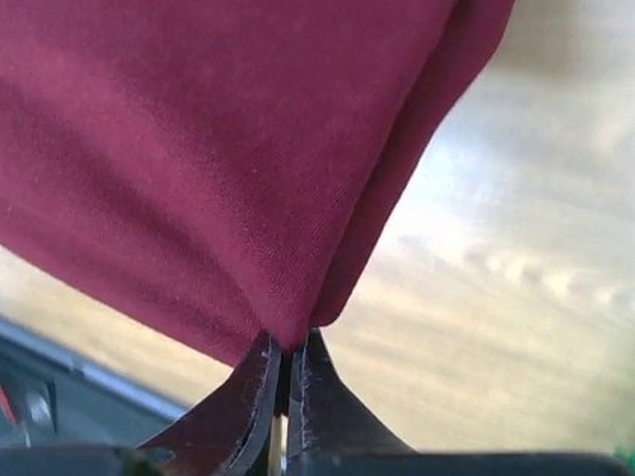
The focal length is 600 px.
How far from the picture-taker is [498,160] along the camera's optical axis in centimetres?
27.4

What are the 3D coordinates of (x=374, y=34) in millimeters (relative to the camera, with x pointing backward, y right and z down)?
(-193, 18, -65)

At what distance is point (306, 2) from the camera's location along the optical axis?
200 millimetres

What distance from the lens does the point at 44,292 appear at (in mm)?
481

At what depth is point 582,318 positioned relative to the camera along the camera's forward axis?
0.283m

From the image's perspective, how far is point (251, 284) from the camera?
137 millimetres

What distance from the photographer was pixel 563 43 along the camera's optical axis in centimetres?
24.5

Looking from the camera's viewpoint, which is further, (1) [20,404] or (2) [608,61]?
(1) [20,404]

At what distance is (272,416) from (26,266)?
0.451 meters

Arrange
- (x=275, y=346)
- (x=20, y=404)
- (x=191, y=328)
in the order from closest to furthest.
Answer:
(x=275, y=346) < (x=191, y=328) < (x=20, y=404)

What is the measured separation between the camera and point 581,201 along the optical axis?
10.40 inches

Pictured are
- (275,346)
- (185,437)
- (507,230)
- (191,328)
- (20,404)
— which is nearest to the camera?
(185,437)

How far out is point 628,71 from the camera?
238mm

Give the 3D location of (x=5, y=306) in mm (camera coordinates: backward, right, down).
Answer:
(-518, -275, 60)

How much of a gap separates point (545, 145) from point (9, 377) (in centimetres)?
50.0

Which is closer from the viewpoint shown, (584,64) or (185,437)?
(185,437)

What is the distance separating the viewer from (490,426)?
331 mm

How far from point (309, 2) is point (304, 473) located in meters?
0.190

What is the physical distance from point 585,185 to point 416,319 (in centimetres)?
11.4

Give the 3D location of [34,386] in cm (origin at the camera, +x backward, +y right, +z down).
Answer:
(-52.7, -25.5, 13.3)

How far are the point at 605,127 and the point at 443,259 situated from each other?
3.82 inches

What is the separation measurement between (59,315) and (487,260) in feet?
1.159

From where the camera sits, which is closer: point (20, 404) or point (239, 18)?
point (239, 18)
